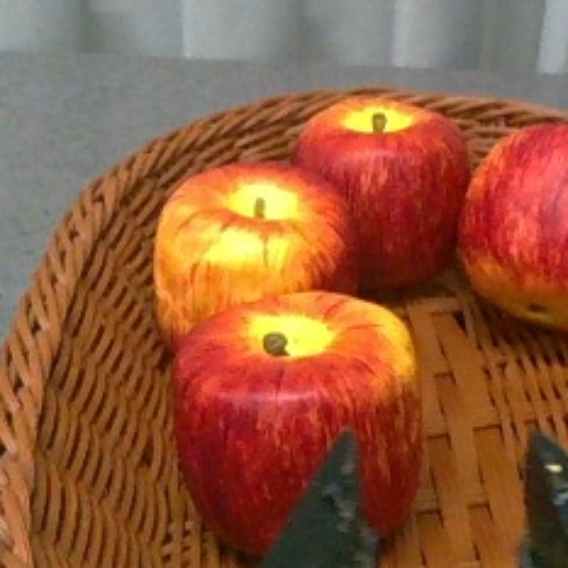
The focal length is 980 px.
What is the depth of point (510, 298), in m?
0.334
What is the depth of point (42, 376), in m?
0.250
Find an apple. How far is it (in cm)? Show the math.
Location: (284, 371)
Edge pixels: (177, 437), (421, 403)
Size in pixels = √((421 − 177)² + (437 − 403)²) = 246 px
Physical size ≈ 6.3 cm
Distance from the camera = focal length × physical size / size in pixels = 980 × 6.3 / 246 = 25.1 cm
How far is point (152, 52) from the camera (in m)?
0.704
